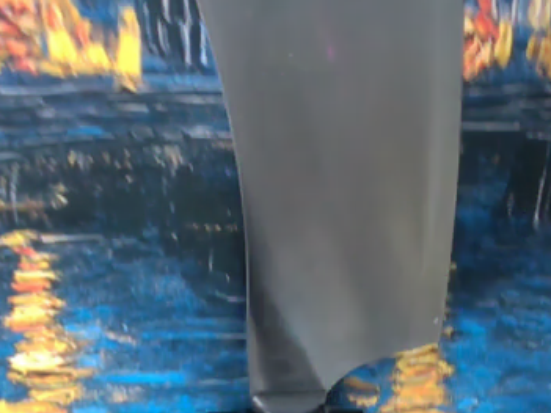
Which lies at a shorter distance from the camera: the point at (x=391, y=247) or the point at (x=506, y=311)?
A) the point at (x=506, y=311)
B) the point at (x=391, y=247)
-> B
